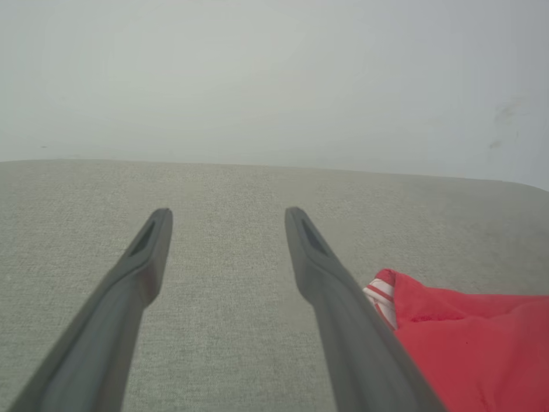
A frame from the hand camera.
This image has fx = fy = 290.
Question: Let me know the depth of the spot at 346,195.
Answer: approx. 424 millimetres

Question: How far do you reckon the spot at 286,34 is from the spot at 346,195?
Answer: approx. 359 millimetres

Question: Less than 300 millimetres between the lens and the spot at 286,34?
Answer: no

